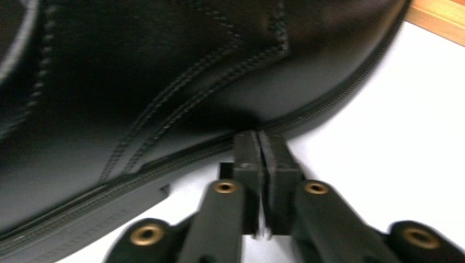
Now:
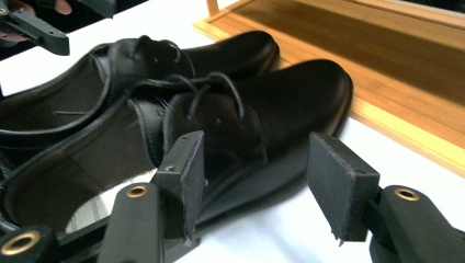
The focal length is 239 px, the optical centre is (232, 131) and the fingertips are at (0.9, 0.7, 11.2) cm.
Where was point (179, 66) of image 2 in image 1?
out of view
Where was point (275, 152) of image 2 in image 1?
[302, 46]
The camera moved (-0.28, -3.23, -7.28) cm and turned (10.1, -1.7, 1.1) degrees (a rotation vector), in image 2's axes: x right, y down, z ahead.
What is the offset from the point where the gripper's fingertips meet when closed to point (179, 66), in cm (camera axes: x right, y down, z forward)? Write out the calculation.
Same point in image 1: out of view, so can't triangulate
Depth: about 18.5 cm
Right of the camera = (x - centre x) * depth / focal length = (179 - 232) * 18.5 / 239 = -4.1 cm
Down from the camera = (y - centre y) * depth / focal length = (66 - 131) * 18.5 / 239 = -5.0 cm
From the fingertips = (right, down, depth) - fingertips = (-4.1, -5.0, 18.5) - (0.9, 0.7, 11.2) = (-5.0, -5.7, 7.3) cm
Would the fingertips close on that exact spot? no
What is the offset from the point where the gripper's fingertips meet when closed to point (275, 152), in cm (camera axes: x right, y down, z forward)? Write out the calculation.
Same point in image 1: (302, 46)
Lens distortion: small
Without the rotation = (302, 46) rotated by (-10.1, 1.7, -1.1) degrees = (305, 89)
Shift in y = 89 - 152 = -63 px
Pixels from centre = 89 - 131 = -42 px
Depth = (focal length * move down - pixels from centre * move ahead) / shift = (239 * (-3.23) - (-42) * (-7.28)) / (-63) = (-771.97 - 305.76) / (-63) = -1077.73 / (-63) = 17.1 cm
Right of the camera = (x - centre x) * depth / focal length = (275 - 232) * 17.1 / 239 = 3.1 cm
Down from the camera = (y - centre y) * depth / focal length = (152 - 131) * 17.1 / 239 = 1.5 cm
From the fingertips = (right, down, depth) - fingertips = (3.1, 1.5, 17.1) - (0.9, 0.7, 11.2) = (2.2, 0.8, 5.9) cm
Would the fingertips close on that exact spot? no
